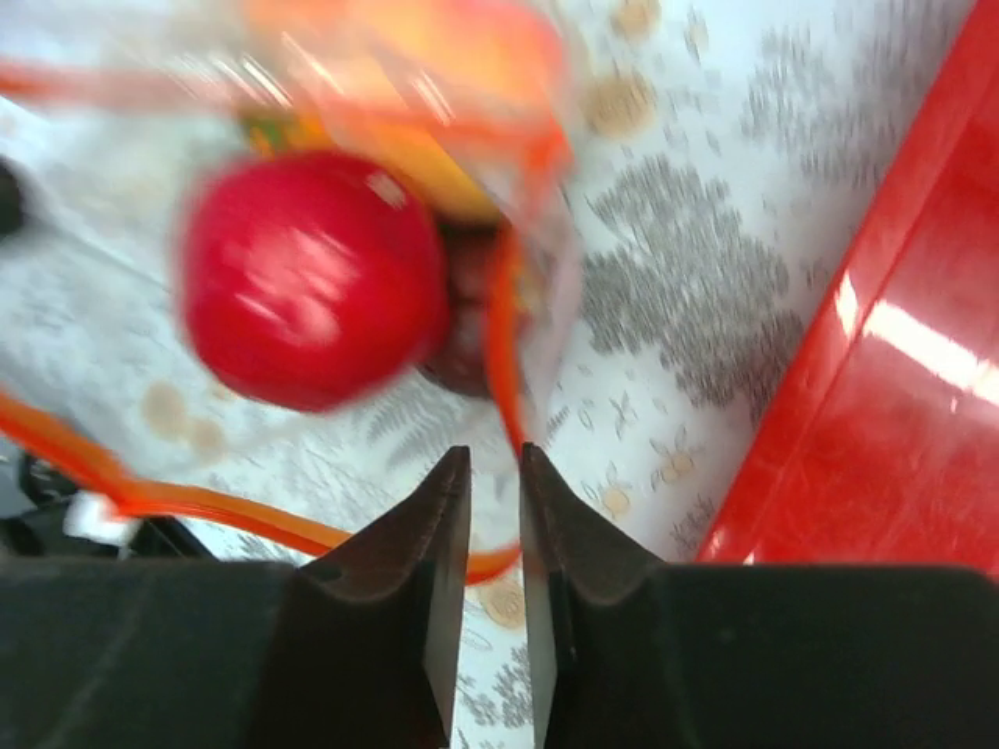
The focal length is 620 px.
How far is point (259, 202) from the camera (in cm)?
13.7
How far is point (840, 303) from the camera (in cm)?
18.3
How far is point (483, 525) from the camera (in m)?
0.32
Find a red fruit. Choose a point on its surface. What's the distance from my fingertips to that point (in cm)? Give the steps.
Where the fingertips would meet: at (494, 460), depth ≈ 14.9 cm
Red fruit: at (314, 269), depth ≈ 13.8 cm
Forward = object depth - fingertip depth = 13.8 - 14.9 = -1.1 cm
Right of the fingertips ≈ -4.0 cm
Down from the fingertips ≈ -4.4 cm
Total distance = √(forward² + right² + down²) = √((-1.1)² + (-4.0)² + (-4.4)²) = 6.0 cm
